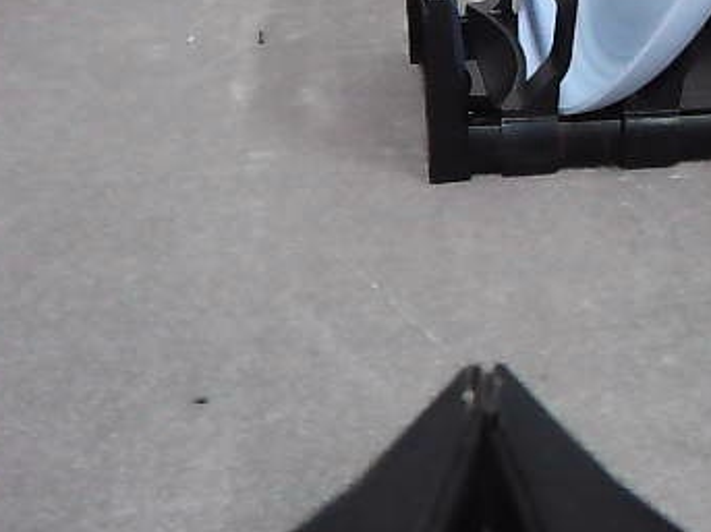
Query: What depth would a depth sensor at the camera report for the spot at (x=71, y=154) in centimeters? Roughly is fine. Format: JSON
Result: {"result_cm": 40}
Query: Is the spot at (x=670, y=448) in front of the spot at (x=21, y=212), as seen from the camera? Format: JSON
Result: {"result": true}
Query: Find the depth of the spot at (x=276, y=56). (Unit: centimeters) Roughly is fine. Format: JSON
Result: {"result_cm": 46}
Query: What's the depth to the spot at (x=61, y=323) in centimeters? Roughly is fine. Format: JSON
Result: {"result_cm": 32}
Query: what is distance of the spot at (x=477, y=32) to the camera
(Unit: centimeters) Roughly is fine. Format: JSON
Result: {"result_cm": 42}
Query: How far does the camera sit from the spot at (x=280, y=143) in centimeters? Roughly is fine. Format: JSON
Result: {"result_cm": 39}
